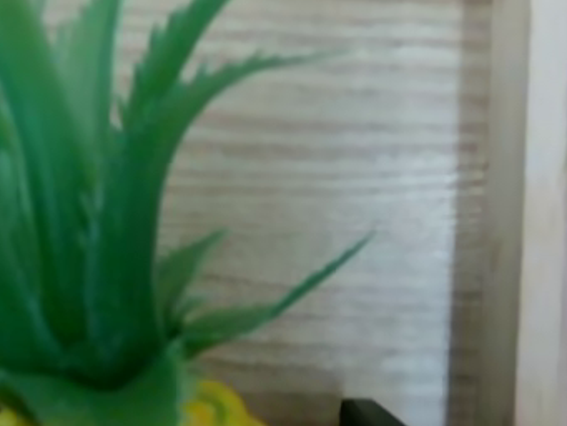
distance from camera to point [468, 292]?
13.2 centimeters
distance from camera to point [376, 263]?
13.0 centimeters
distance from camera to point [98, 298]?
7.6 centimeters
